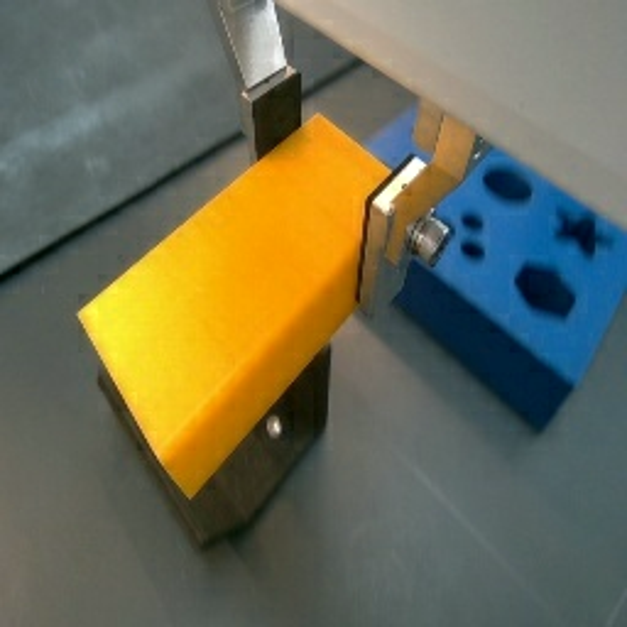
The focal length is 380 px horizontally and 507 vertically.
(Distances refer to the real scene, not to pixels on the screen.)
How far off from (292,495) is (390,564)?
0.226 feet

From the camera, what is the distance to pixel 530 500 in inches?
9.94

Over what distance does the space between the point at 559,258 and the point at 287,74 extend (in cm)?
25.7

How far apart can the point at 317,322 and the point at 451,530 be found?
0.576ft

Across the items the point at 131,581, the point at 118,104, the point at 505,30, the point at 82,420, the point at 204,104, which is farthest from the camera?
the point at 204,104

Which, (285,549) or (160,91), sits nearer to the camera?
(285,549)

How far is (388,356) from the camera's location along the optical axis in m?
0.31

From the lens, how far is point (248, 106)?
0.457 ft

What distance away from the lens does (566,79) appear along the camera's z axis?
0.06m

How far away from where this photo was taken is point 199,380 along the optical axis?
111 mm

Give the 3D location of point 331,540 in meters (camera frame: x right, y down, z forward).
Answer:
(0.016, 0.108, 0.241)

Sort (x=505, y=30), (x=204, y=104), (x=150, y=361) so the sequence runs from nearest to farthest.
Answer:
(x=505, y=30) < (x=150, y=361) < (x=204, y=104)

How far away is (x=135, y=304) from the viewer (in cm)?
12.2

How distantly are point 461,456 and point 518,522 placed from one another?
4.4 cm

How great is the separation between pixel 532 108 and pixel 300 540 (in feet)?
0.74

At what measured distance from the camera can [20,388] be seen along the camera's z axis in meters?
0.29

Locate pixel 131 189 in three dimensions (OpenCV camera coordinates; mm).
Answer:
(-186, -99, 404)

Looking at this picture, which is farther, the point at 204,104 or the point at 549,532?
the point at 204,104

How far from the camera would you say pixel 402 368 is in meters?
0.30

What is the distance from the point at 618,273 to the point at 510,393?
0.11 metres

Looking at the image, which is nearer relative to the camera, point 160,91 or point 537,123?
point 537,123

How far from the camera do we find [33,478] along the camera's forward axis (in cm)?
26.0

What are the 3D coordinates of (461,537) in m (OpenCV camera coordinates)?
(0.099, 0.107, 0.241)
